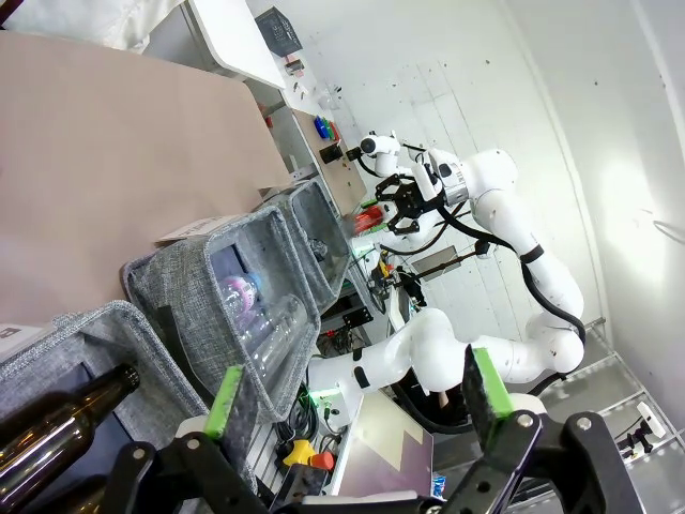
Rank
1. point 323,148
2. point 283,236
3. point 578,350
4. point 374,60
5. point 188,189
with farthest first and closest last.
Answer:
point 374,60, point 323,148, point 578,350, point 283,236, point 188,189

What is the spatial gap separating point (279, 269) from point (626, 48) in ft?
7.884

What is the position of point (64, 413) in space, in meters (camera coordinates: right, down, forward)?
(-0.201, 0.109, 0.214)

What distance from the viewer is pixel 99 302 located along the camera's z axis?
334mm

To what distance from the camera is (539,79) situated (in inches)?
117.33

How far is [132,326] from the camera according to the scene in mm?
293

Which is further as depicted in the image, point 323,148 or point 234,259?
point 323,148

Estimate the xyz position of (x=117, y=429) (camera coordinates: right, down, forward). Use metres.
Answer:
(-0.205, 0.152, 0.289)

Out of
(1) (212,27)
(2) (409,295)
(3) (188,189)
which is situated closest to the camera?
(3) (188,189)

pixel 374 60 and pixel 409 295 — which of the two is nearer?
pixel 409 295

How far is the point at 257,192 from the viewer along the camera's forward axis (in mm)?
799

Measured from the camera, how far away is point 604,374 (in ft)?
10.383

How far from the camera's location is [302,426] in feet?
2.788

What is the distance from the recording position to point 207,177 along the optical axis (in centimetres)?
62.5

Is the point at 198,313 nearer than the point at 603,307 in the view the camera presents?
Yes

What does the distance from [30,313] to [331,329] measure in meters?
2.107

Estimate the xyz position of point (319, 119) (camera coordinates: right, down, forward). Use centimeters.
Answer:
(-14.3, -87.5, 226.5)

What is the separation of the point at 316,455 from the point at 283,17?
1.950 meters

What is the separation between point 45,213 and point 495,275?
12.292 ft

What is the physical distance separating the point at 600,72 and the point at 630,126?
43.1cm

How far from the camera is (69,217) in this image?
32.7 centimetres

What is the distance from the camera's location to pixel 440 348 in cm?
83.0

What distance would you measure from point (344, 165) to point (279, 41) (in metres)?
0.945
